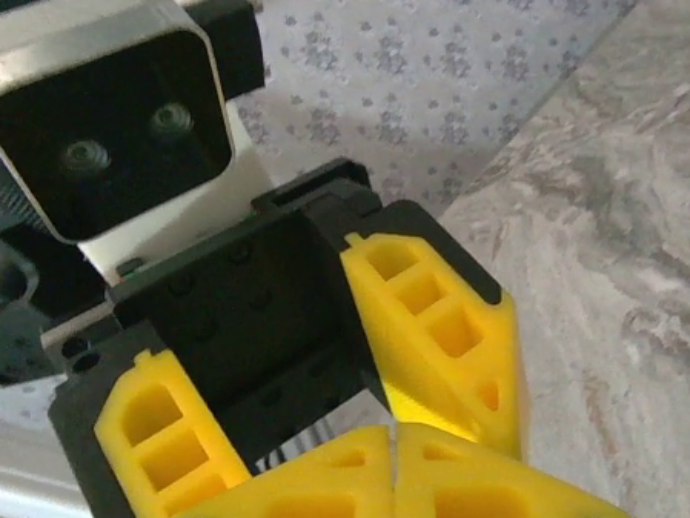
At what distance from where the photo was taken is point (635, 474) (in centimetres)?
38.8

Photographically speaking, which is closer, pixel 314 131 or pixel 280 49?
pixel 280 49

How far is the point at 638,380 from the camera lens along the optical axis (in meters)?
0.42

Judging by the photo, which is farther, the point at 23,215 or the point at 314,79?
the point at 314,79

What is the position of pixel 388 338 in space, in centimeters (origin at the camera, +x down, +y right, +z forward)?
(1.8, 1.0, 14.0)

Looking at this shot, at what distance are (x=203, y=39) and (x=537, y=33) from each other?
0.73 m

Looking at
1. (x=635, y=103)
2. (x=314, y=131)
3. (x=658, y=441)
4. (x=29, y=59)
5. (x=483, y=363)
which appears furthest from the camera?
(x=314, y=131)

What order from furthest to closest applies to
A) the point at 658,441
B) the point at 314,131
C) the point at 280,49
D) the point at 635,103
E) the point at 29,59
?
1. the point at 314,131
2. the point at 280,49
3. the point at 635,103
4. the point at 658,441
5. the point at 29,59

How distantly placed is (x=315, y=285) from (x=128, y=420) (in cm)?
6.3

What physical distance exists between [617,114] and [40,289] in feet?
1.86

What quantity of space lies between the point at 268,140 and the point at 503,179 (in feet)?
0.91

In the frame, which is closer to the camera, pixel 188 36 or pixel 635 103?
pixel 188 36

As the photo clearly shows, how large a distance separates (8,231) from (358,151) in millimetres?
543

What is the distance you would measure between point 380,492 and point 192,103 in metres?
0.09

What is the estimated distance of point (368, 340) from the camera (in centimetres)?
16.5

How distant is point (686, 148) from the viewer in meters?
0.51

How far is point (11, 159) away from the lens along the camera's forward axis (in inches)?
4.34

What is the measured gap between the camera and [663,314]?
1.437 ft

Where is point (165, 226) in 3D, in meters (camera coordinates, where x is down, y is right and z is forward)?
(-0.008, -0.046, 0.156)

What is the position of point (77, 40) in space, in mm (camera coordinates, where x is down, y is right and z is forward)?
(-39, -47, 107)

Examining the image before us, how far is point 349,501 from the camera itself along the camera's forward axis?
0.07m

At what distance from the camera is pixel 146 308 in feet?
0.49

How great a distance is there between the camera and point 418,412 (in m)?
0.14
